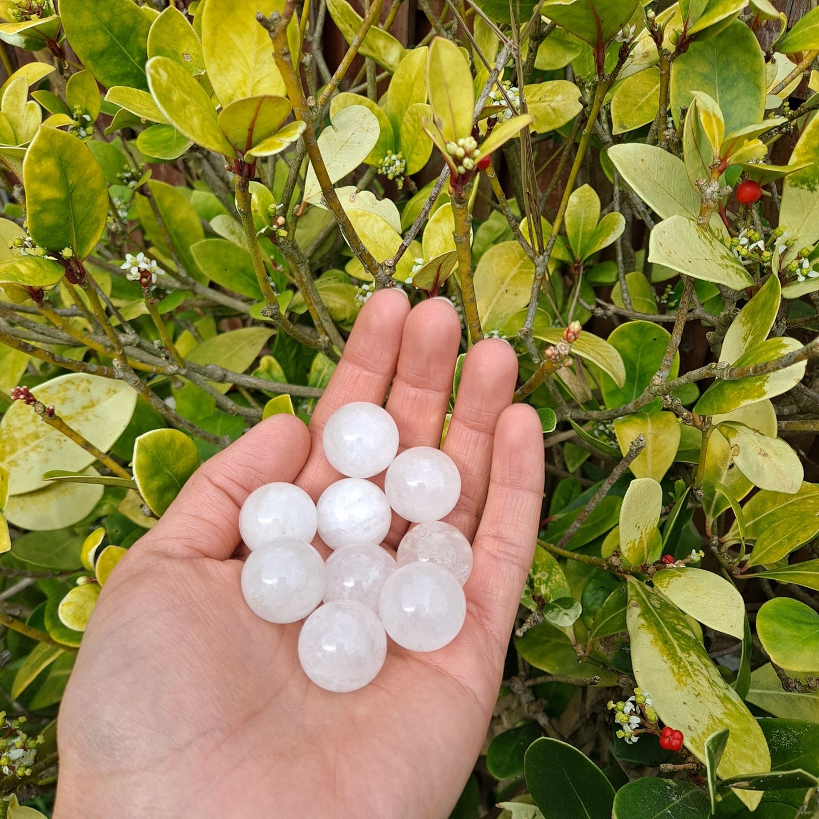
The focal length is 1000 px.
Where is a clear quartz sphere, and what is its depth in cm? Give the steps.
Location: (342, 646)
Edge pixels: (330, 690), (355, 600)
Size in pixels = sqrt((355 - 330)^2 + (690 - 600)^2) = 93 px
True size: about 2.1 cm
Distance from the camera = focal length * true size / size in pixels = 1000 * 2.1 / 93 = 22.6 cm
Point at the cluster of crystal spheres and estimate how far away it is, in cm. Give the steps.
Location: (360, 554)
Edge pixels: (332, 688), (386, 414)
Size in pixels = sqrt((386 - 332)^2 + (688 - 414)^2) = 279 px
True size: about 6.9 cm
Distance from the camera = focal length * true size / size in pixels = 1000 * 6.9 / 279 = 24.7 cm
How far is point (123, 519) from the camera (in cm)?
30.0
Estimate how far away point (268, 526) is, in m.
0.24
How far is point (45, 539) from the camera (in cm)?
29.2
